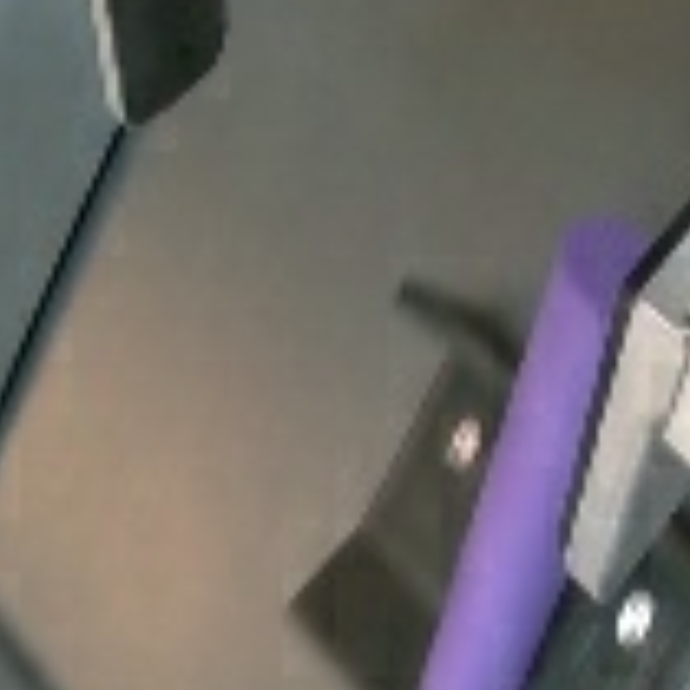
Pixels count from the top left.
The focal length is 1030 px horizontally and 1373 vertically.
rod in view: True.
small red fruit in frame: False.
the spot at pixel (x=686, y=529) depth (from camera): 0.33 m.
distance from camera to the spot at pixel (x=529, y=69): 0.39 m.
